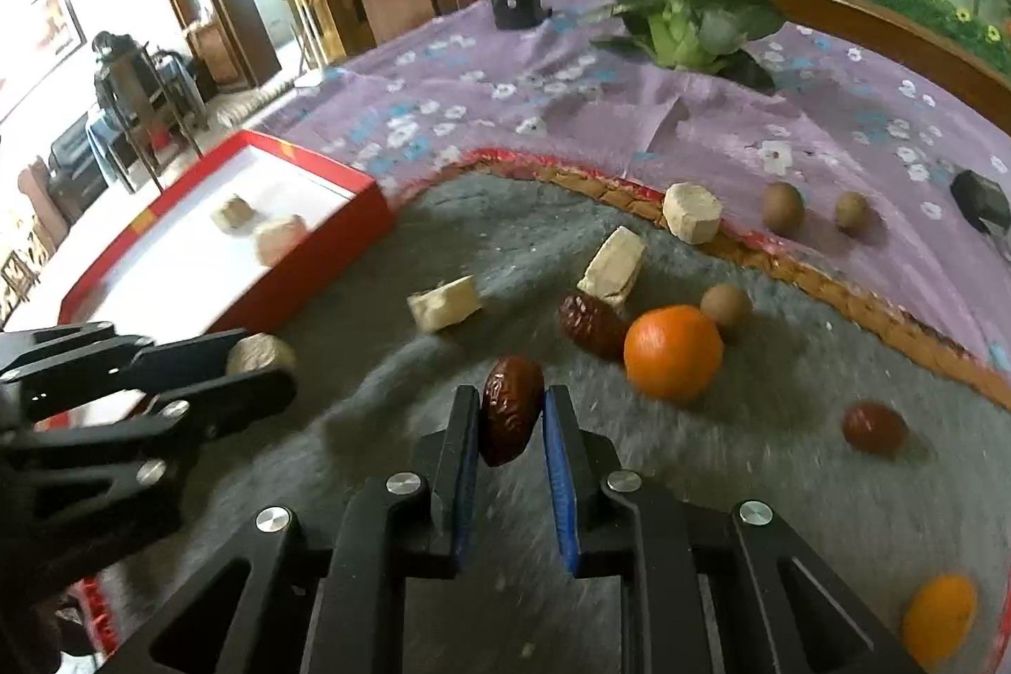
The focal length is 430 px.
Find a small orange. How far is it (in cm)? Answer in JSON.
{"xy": [671, 348], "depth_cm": 12.8}
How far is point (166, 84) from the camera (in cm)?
206.3
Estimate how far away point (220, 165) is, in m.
0.34
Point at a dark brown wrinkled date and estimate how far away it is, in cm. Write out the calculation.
Location: (516, 382)
Opposite edges: (506, 462), (517, 356)
Span in pixels = √((517 - 506)² + (462 - 356)²) = 107 px
Real span ≈ 3.0 cm
Distance from the camera = focal length × real span / span in pixels = 430 × 3.0 / 107 = 12.1 cm
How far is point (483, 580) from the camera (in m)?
0.12
